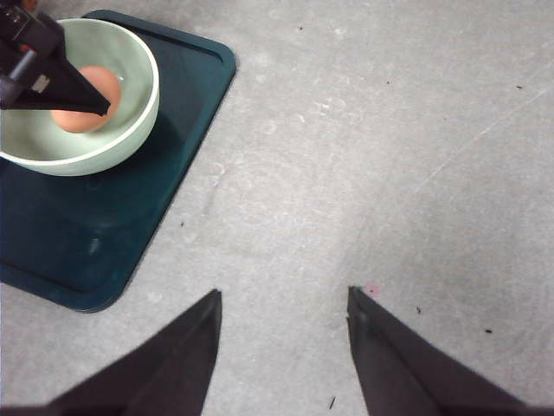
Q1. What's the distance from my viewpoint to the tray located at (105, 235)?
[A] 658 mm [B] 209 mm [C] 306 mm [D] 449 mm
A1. C

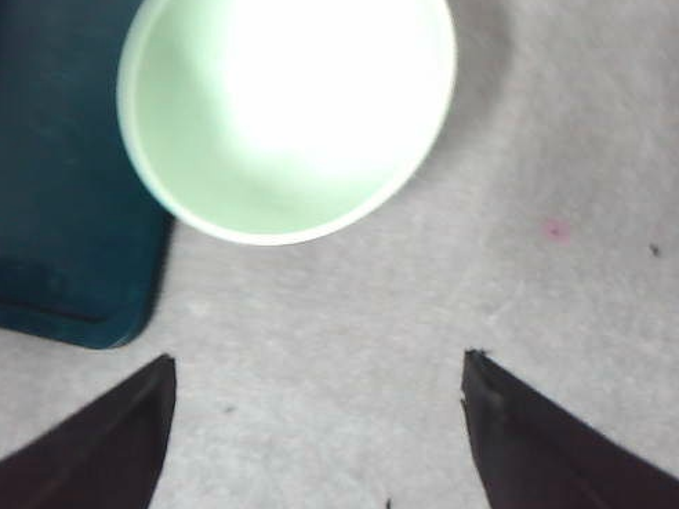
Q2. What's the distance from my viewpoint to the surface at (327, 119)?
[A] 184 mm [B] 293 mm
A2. B

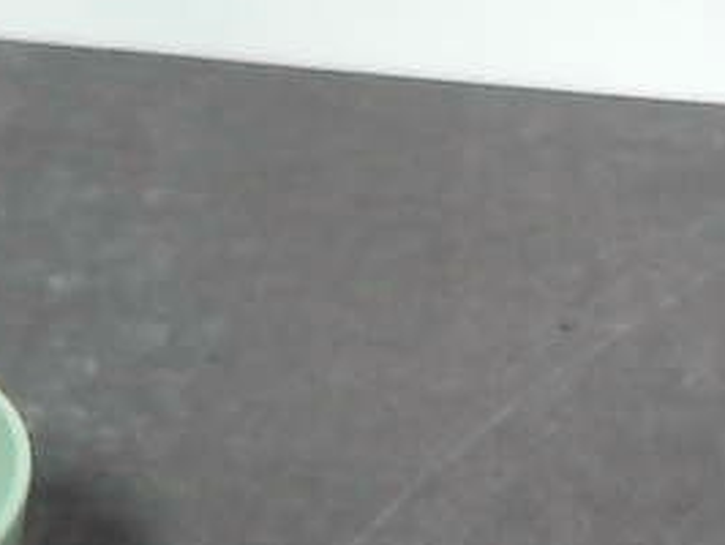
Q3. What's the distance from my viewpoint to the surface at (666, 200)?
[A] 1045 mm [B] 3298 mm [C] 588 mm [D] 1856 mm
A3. C

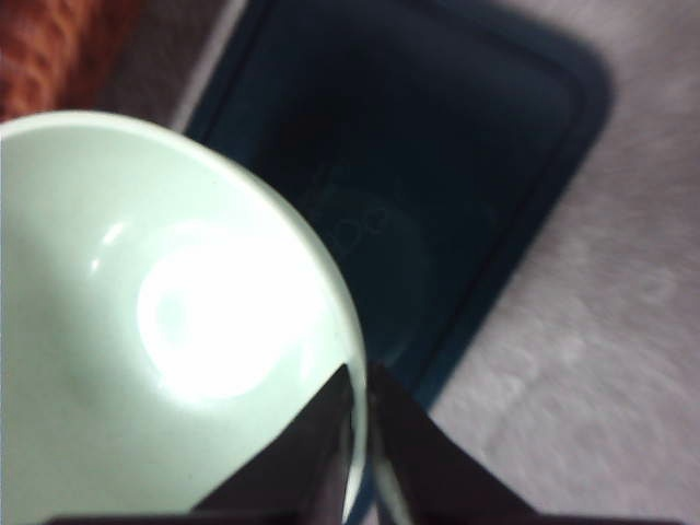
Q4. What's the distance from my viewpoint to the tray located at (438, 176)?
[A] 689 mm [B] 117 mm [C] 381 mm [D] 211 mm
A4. D

